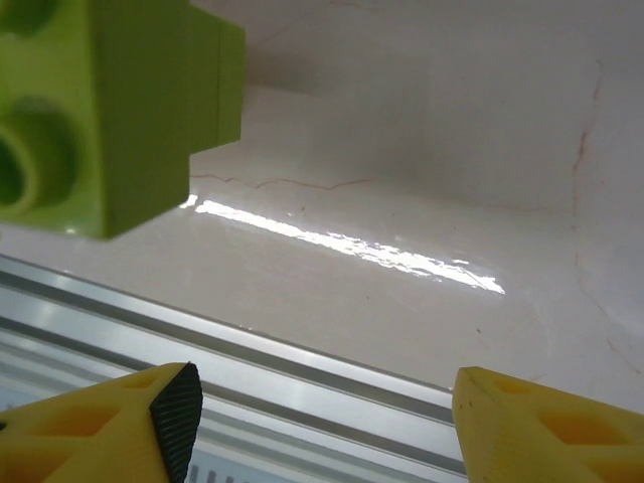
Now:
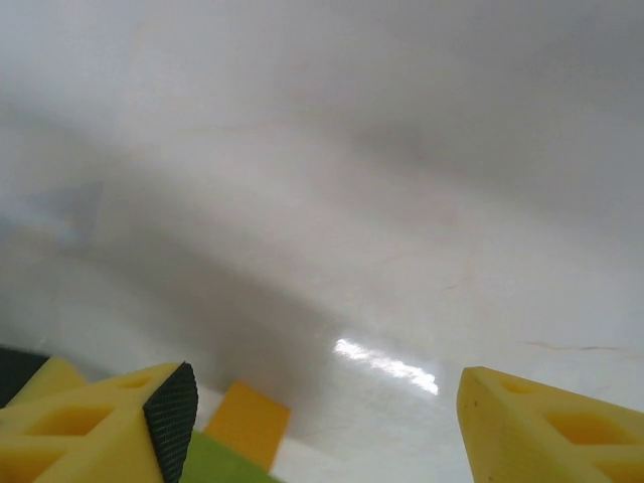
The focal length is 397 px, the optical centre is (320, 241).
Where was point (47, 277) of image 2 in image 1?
out of view
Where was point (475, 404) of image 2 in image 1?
on the gripper
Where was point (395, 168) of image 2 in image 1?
out of view
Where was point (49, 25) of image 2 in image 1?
out of view
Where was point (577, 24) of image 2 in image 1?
out of view
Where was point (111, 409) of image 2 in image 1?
on the gripper
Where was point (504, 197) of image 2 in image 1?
out of view
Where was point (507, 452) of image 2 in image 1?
on the gripper
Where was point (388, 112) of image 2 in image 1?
out of view
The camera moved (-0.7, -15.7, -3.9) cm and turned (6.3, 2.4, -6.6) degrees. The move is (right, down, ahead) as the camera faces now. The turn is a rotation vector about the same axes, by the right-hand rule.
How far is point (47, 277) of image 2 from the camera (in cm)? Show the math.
In image 1: out of view, so can't triangulate
Depth by eye ≈ 19.5 cm
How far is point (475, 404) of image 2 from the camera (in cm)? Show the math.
In image 1: it moves with the camera, so can't triangulate
Depth by eye ≈ 8.4 cm
